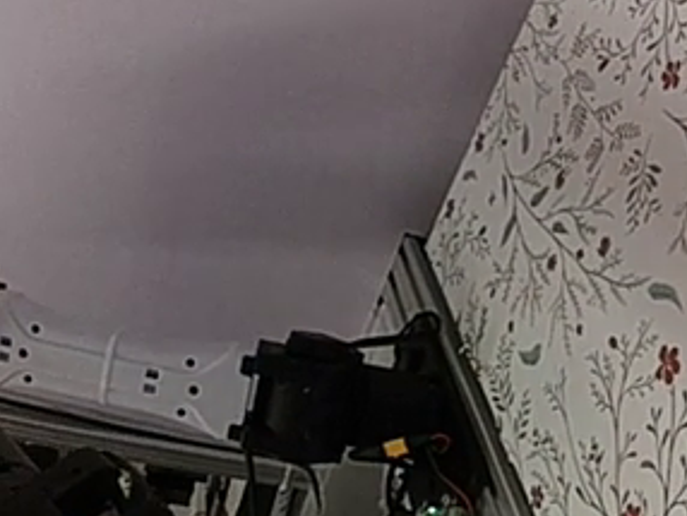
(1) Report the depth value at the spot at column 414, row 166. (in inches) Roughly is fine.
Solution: Approximately 30 inches.
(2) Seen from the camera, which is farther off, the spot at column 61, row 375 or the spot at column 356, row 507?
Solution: The spot at column 356, row 507.
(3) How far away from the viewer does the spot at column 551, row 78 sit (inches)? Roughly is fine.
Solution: Approximately 22 inches.
